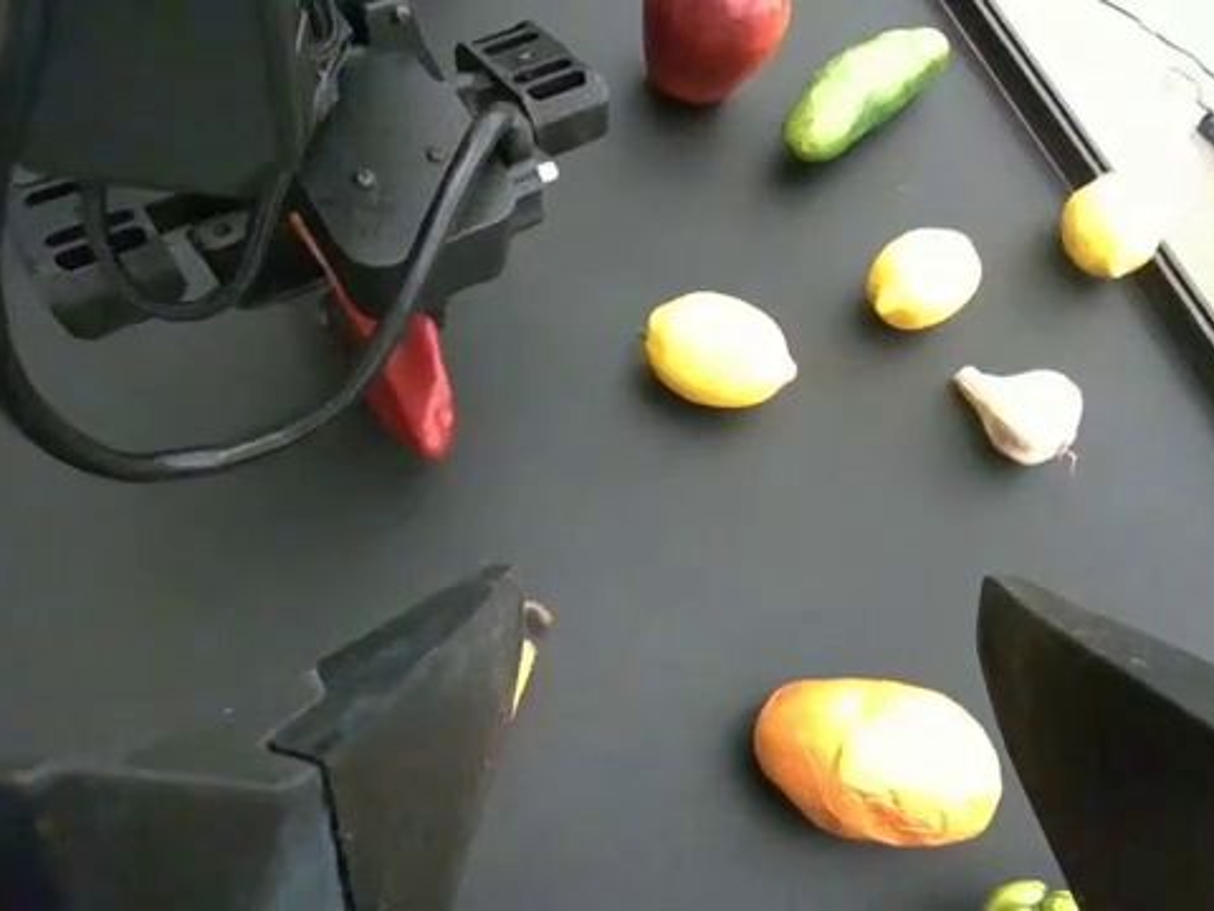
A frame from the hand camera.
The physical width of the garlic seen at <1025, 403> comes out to 5 cm.
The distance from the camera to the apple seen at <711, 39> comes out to 43 cm.
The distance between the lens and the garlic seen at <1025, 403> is 41 cm.
